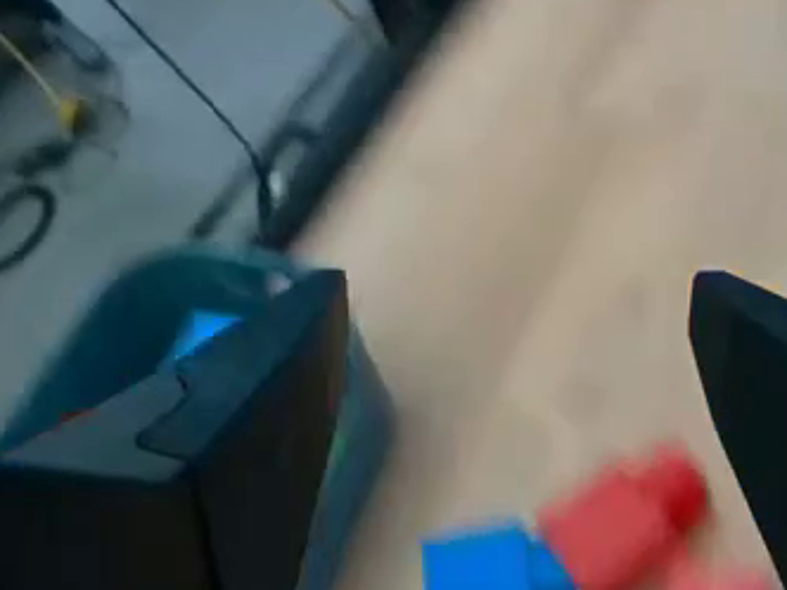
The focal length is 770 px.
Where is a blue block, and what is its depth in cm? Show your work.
Position in the image: (475, 558)
Opposite edges: (425, 562), (527, 562)
Apparent span = 527 - 425 = 102 px
Real span ≈ 3.7 cm
Distance from the camera = focal length · real span / apparent span = 770 · 3.7 / 102 = 27.9 cm
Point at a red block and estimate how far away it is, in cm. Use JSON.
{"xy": [608, 529], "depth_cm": 25.6}
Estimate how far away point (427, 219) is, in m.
0.423
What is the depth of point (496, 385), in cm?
34.2
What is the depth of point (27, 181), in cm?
221.4
